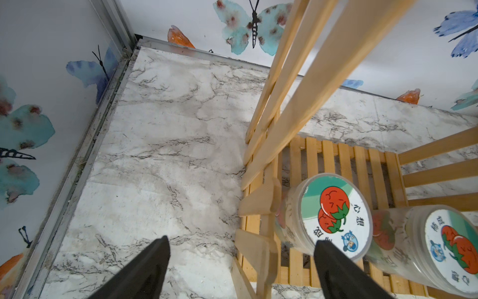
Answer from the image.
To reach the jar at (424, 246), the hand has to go right.
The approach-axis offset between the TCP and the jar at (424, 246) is 5.2 centimeters.
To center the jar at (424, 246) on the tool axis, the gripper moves 19.1 centimeters to the right and 7.3 centimeters down.
